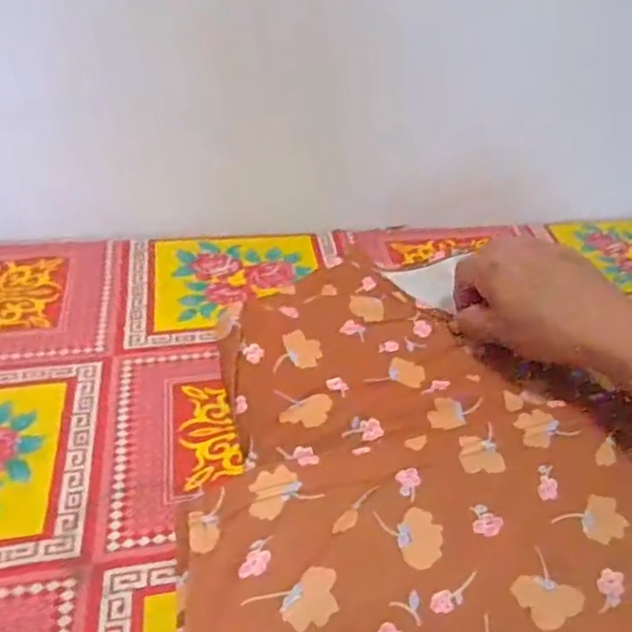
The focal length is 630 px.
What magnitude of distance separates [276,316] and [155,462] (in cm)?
12.1

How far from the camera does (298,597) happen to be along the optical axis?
0.25m

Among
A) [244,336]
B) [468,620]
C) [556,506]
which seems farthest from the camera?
[244,336]

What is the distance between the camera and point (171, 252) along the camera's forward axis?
1.624ft

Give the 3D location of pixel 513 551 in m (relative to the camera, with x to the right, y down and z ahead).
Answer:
(0.091, 0.109, 0.268)

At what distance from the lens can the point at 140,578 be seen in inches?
10.92

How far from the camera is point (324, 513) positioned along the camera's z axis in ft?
0.94

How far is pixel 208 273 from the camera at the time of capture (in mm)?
477

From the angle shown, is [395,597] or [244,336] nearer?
[395,597]

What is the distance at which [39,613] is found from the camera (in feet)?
0.87

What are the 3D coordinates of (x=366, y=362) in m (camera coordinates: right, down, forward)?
(0.033, 0.031, 0.389)

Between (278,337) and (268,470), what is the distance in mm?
106

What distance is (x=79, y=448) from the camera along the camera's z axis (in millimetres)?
343

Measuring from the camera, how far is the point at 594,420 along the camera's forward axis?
328mm

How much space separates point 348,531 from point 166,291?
24.1cm

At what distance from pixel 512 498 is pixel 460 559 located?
0.04 m

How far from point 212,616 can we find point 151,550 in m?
0.06

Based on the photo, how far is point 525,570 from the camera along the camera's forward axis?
261 mm

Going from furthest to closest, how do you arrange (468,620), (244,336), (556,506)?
(244,336) > (556,506) > (468,620)

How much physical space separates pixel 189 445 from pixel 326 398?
0.08 m

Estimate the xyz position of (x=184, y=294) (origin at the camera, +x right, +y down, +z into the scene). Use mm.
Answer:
(-86, -9, 457)

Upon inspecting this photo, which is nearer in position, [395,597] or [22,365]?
[395,597]
